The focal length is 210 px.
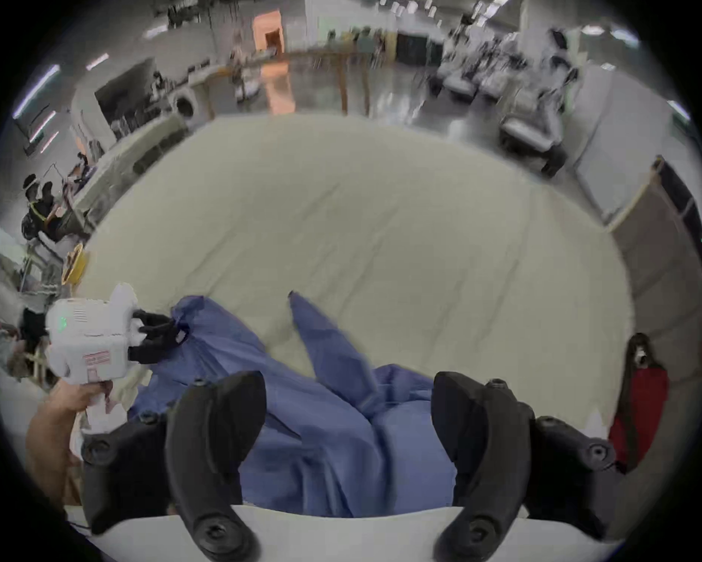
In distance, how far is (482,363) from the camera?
242mm

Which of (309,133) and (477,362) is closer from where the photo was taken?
(477,362)

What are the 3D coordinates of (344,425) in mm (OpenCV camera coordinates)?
(-8, 167, 210)

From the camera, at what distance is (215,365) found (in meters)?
0.24

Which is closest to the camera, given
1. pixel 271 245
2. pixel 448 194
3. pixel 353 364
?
pixel 353 364

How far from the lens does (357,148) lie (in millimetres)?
469

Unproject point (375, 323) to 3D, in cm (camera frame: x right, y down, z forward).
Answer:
(3.2, 5.6, 27.3)

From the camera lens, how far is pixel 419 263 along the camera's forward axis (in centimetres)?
31.1

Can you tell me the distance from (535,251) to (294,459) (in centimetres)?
53.4

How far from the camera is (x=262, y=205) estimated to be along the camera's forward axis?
0.38 metres

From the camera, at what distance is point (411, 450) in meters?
0.20

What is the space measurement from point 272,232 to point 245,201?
126 millimetres

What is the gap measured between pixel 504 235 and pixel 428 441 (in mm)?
374

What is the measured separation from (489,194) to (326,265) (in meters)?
0.40

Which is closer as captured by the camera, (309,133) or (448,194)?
(448,194)

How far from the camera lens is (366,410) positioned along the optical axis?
0.22 metres

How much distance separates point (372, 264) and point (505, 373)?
0.839ft

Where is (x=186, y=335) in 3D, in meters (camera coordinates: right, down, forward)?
(-0.260, 0.086, 0.264)

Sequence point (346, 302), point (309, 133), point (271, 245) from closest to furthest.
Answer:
point (346, 302), point (271, 245), point (309, 133)

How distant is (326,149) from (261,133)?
0.30 m

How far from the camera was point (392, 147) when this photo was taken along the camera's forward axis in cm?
46.9

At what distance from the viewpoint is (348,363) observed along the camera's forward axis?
24.3cm

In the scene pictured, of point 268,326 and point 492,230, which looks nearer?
point 268,326
